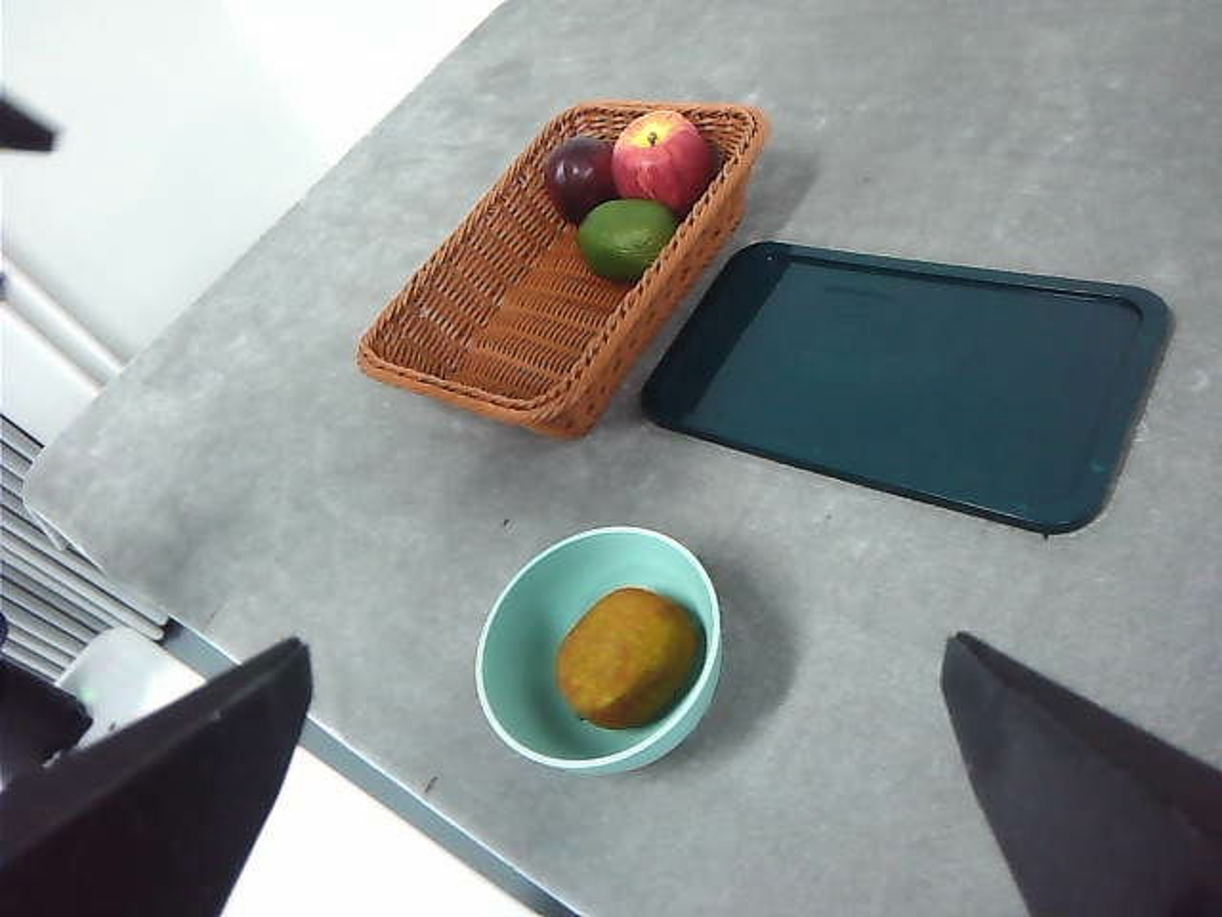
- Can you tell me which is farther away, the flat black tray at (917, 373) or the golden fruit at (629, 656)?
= flat black tray
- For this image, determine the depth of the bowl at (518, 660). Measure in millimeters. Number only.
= 434
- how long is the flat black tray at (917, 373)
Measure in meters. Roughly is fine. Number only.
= 0.27
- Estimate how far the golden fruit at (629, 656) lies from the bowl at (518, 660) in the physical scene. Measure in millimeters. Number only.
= 65
